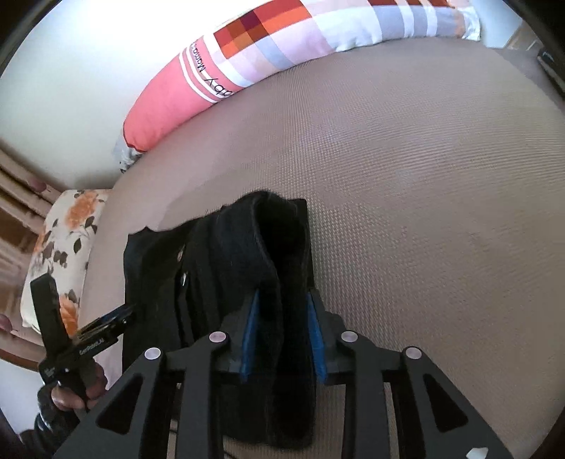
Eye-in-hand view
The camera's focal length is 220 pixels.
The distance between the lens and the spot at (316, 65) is 291 millimeters.
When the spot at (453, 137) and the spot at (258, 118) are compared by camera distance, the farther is the spot at (258, 118).
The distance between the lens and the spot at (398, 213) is 147 millimeters.
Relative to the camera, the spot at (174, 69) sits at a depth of 316 millimeters.
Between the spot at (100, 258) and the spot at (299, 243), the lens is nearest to the spot at (299, 243).
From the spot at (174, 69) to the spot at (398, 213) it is 499 millimeters.
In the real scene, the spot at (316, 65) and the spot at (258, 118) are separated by 160 millimeters, point to point.
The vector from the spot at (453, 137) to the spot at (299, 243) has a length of 182 millimeters.
